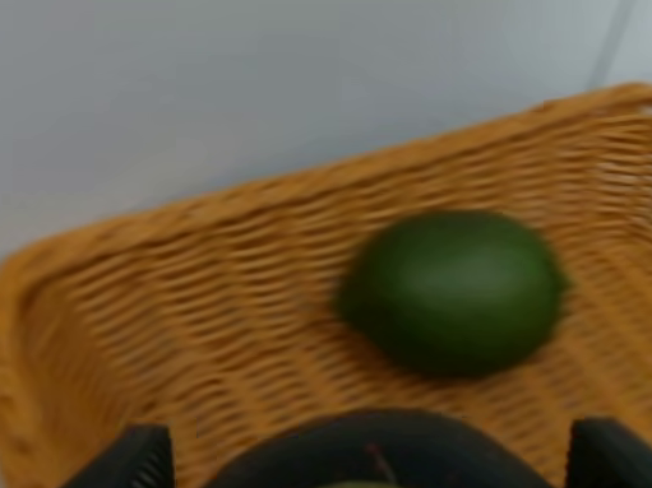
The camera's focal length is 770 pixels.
(1) Which object, the spot at pixel <255, 80> or the spot at pixel <31, 97>, has more distance to the camera?
Solution: spot at pixel <255, 80>
(2) closer to camera: the spot at pixel <322, 316> or the spot at pixel <496, 88>?
Solution: spot at pixel <322, 316>
(3) What's the camera depth reading for the spot at pixel <356, 228> (centimetres)? Leave out the unit.
Solution: 29.4
(4) Camera distance of the spot at pixel <636, 365> (centimetres)? Leave out the unit.
Solution: 31.1
(5) How far into the scene is the spot at pixel <385, 203>, counting from the camera (centimetres)? Leave out the unit.
Solution: 29.6
(6) Now find how far the spot at pixel <322, 316> is from the spot at pixel <385, 203>. Use centimetres. Leave out the unit.
Solution: 5.2
